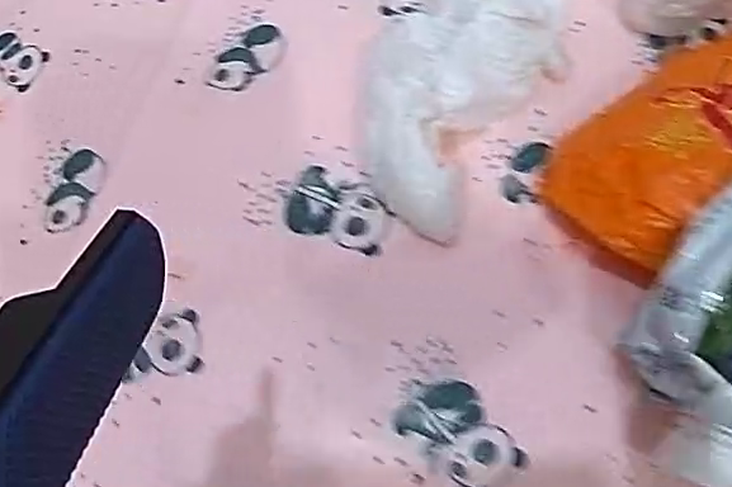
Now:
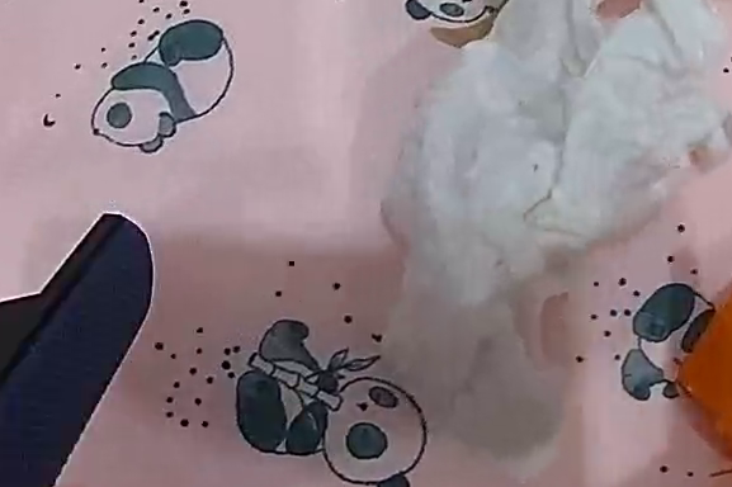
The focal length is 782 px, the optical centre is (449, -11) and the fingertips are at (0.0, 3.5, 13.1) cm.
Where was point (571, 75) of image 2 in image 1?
[460, 24]
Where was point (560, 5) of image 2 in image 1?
out of view
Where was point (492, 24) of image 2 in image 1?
[420, 6]
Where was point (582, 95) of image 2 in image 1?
[463, 30]
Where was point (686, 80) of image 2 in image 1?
[530, 25]
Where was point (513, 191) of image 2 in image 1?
[422, 84]
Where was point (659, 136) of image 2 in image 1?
[510, 53]
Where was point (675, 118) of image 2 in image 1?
[521, 44]
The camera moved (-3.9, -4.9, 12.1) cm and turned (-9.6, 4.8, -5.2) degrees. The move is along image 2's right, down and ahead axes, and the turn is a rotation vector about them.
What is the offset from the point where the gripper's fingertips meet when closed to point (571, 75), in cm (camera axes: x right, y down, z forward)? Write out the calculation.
In image 1: (460, 24)
Lens distortion: small
Corrected for the turn = (460, 24) rotated by (9.6, -4.8, 5.2) degrees = (397, -110)
Parallax in y = -110 - 75 = -185 px
Pixels from centre = -110 - (-11) = -99 px
Depth = (focal length * move down - pixels from centre * move ahead) / parallax = (782 * (-4.9) - (-99) * 12.1) / (-185) = (-3831.8 - (-1197.9)) / (-185) = -2633.9 / (-185) = 14.2 cm
Right of the camera = (x - centre x) * depth / focal length = (571 - 449) * 14.2 / 782 = 2.2 cm
Down from the camera = (y - centre y) * depth / focal length = (75 - (-11)) * 14.2 / 782 = 1.6 cm
From the fingertips = (right, down, depth) - fingertips = (2.2, 1.6, 14.2) - (0.0, 3.5, 13.1) = (2.2, -1.9, 1.1) cm
Would the fingertips close on that exact spot? no
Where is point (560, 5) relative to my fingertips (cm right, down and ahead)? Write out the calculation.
In image 1: out of view, so can't triangulate
Depth by eye: about 14.7 cm
Right of the camera = (x - centre x) * depth / focal length = (560 - 449) * 14.7 / 782 = 2.1 cm
Down from the camera = (y - centre y) * depth / focal length = (5 - (-11)) * 14.7 / 782 = 0.3 cm
From the fingertips = (right, down, depth) - fingertips = (2.1, 0.3, 14.7) - (0.0, 3.5, 13.1) = (2.1, -3.2, 1.6) cm
Would the fingertips close on that exact spot? no
